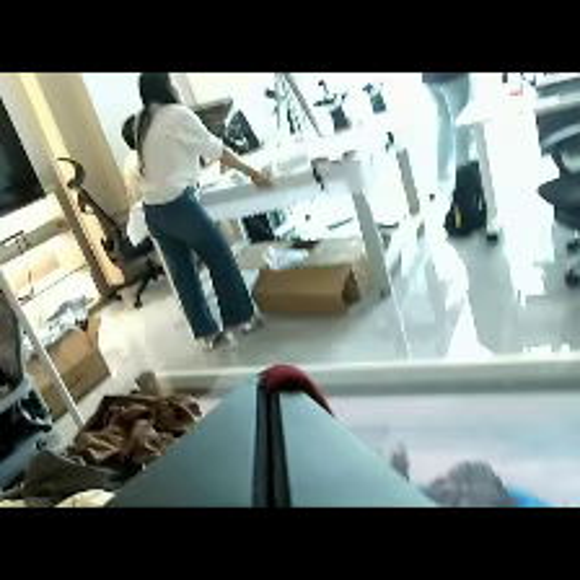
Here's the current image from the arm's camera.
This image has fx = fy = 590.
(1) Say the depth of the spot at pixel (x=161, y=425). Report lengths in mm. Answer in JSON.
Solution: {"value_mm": 1234}
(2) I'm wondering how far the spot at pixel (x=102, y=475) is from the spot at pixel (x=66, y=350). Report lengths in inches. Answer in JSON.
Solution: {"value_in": 90.2}
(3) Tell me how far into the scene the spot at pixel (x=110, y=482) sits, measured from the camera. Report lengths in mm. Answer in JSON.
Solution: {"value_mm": 1105}
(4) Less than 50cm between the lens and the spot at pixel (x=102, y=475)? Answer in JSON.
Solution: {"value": false}
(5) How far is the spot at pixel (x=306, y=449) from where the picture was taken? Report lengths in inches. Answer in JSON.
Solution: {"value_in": 4.6}
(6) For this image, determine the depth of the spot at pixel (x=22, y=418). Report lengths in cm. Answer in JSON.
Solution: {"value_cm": 209.9}
